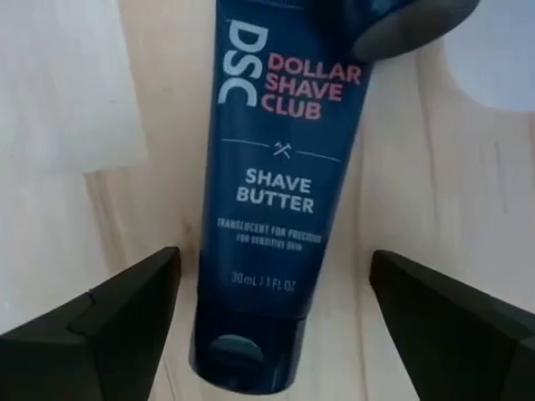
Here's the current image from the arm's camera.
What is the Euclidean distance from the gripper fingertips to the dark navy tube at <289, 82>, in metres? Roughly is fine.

It measures 0.05 meters.

